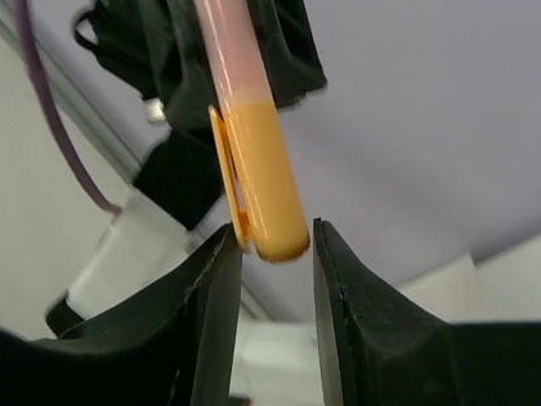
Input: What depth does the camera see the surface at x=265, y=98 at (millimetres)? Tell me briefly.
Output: The surface at x=265, y=98 sits 135 millimetres from the camera.
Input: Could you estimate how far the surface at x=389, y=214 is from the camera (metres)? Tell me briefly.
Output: The surface at x=389, y=214 appears at a camera distance of 0.658 metres.
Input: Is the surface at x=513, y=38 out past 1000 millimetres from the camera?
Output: no
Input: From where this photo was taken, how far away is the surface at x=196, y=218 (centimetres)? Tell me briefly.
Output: The distance between the lens and the surface at x=196, y=218 is 36.0 centimetres.
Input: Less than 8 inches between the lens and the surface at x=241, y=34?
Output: yes
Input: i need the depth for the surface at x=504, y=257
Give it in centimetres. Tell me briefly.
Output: The camera is separated from the surface at x=504, y=257 by 61.3 centimetres.
